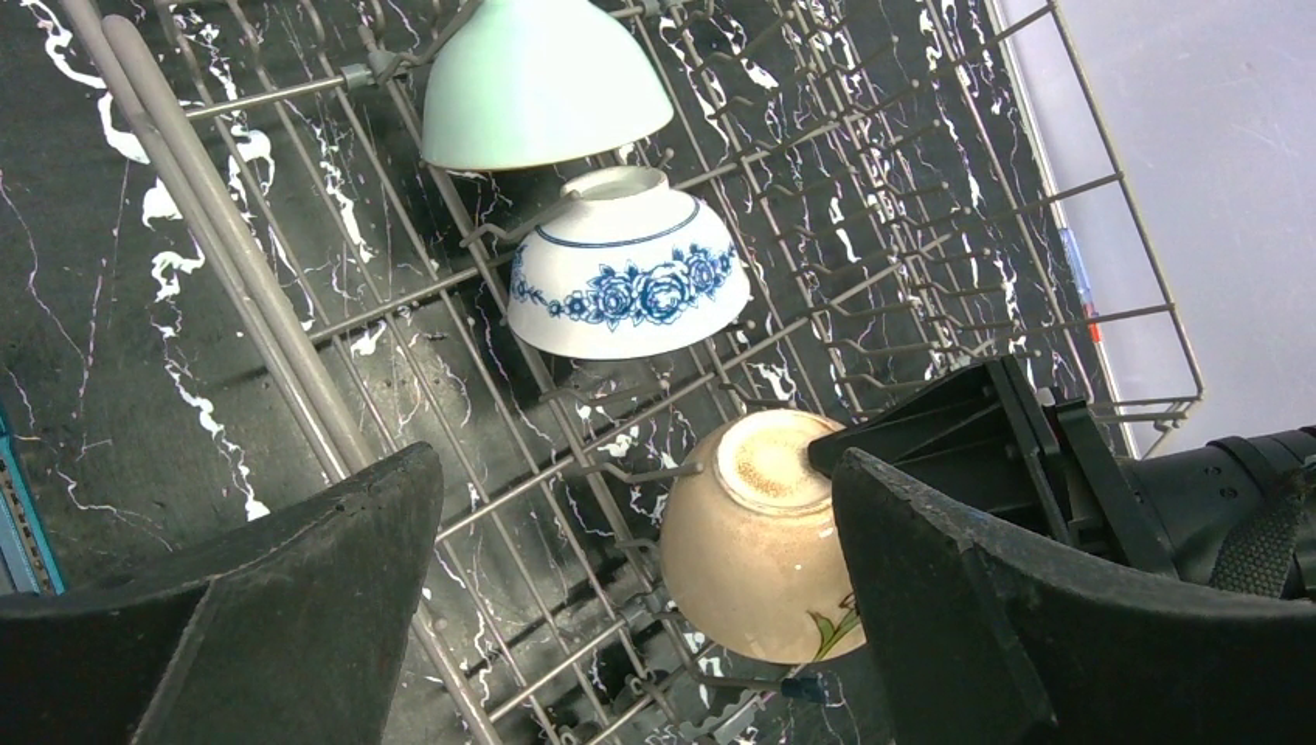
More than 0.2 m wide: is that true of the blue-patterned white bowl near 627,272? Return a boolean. False
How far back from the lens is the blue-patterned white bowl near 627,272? 0.27 m.
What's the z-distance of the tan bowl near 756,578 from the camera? 0.26 m.
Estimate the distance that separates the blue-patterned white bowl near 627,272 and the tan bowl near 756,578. 0.13 m.
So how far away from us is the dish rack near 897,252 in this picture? 0.54 m.
